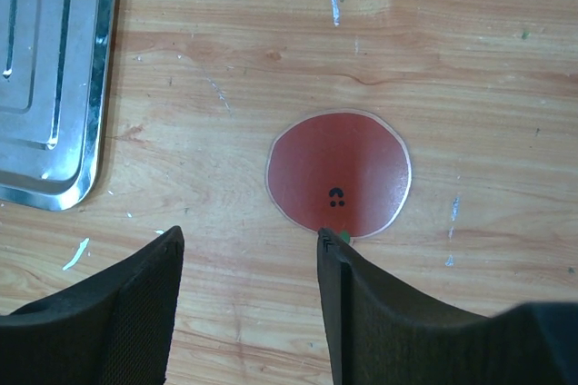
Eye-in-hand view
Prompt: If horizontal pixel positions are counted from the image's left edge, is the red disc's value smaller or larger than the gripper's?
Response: Larger

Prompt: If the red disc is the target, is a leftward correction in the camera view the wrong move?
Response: Yes

